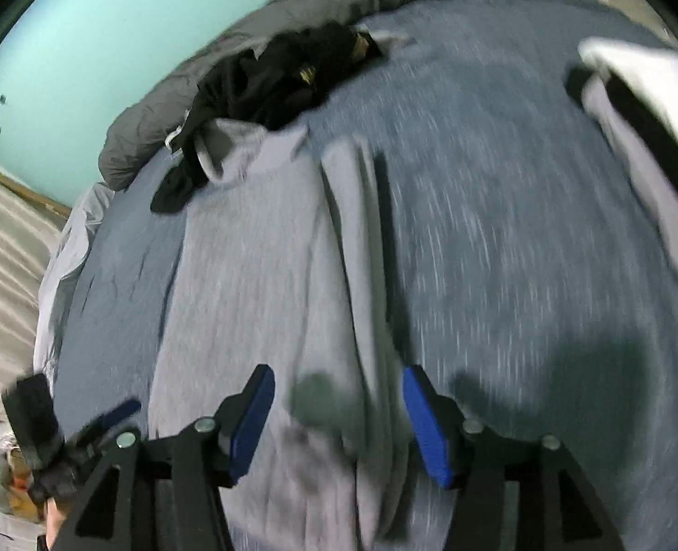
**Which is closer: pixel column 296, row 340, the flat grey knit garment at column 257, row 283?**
Pixel column 296, row 340.

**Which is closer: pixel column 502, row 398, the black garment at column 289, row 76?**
Pixel column 502, row 398.

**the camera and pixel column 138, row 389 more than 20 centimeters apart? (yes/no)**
Yes.

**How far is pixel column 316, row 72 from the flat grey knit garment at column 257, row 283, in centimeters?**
31.4 centimeters.

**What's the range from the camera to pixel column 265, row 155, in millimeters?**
329 millimeters.

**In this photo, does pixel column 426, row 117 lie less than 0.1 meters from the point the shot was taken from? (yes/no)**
No.

